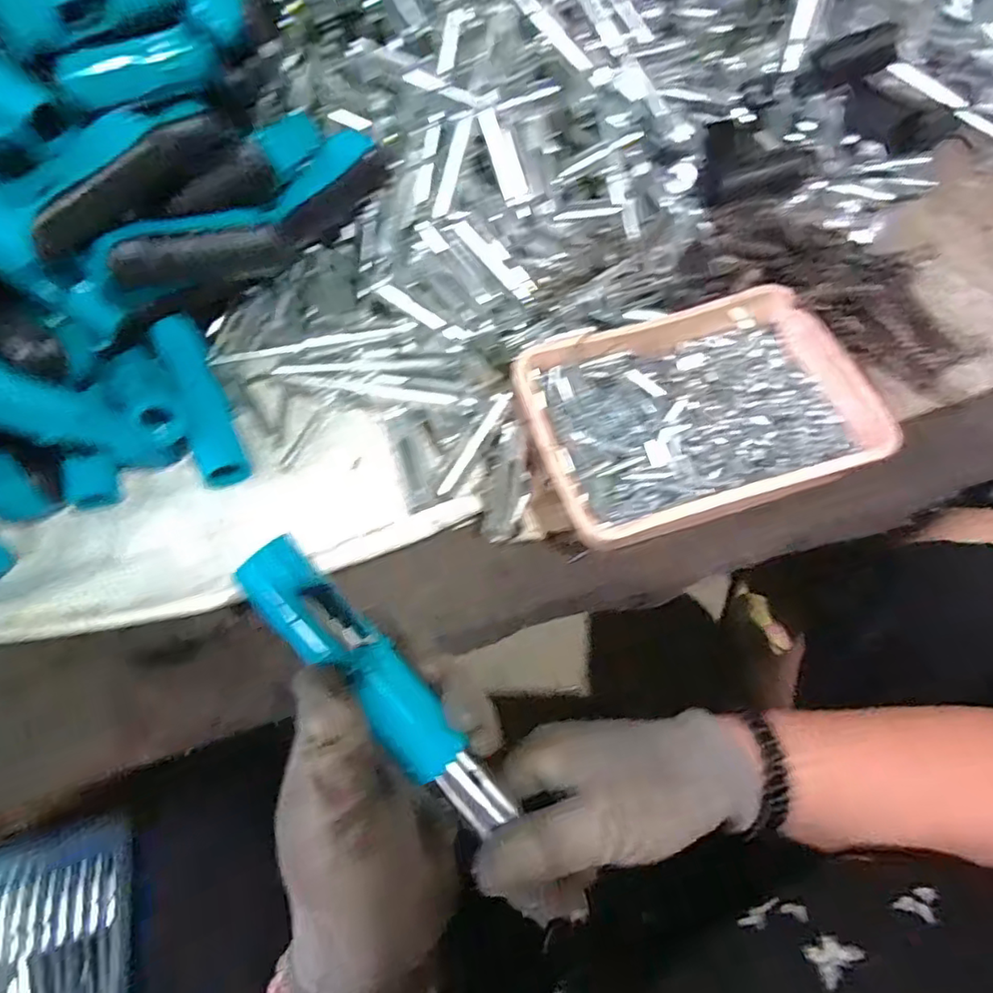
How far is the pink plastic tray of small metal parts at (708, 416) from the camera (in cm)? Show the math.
Endpoints: (539, 460), (853, 359)
Physical size ~ 20.8 cm
Apparent size = sqrt((853 - 539)**2 + (460 - 359)**2) = 330 px
Focal length ~ 590 px
Depth = focal length * physical size / apparent size = 590 * 20.8 / 330 = 37.2 cm
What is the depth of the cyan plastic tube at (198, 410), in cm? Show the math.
Endpoints: (168, 317), (229, 486)
Physical size ~ 11.6 cm
Apparent size = sqrt((229 - 168)**2 + (486 - 317)**2) = 180 px
Depth = focal length * physical size / apparent size = 590 * 11.6 / 180 = 38.0 cm
